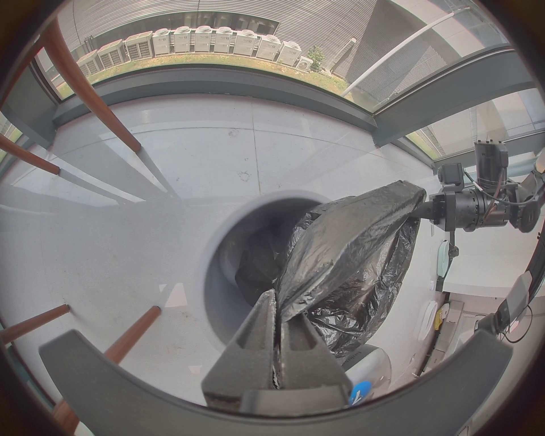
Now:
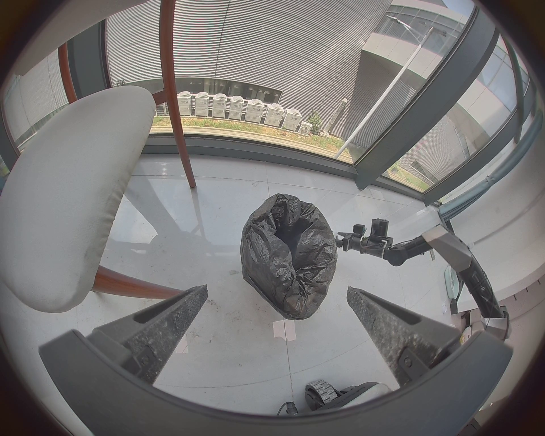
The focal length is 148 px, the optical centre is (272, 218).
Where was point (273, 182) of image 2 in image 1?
[261, 130]
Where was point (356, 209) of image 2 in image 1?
[370, 172]
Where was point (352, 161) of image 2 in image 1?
[369, 108]
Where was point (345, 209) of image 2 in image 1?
[359, 173]
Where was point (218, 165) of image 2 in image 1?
[175, 109]
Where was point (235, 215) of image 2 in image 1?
[201, 189]
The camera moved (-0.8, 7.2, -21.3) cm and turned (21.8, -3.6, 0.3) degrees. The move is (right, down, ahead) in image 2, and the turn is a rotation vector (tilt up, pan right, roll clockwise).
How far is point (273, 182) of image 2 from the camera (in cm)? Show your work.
Same point in image 1: (261, 130)
Lens distortion: too large to triangulate
Estimated depth ~ 69.3 cm
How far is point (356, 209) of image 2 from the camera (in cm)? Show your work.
Same point in image 1: (370, 172)
Lens distortion: too large to triangulate
Estimated depth ~ 81.3 cm
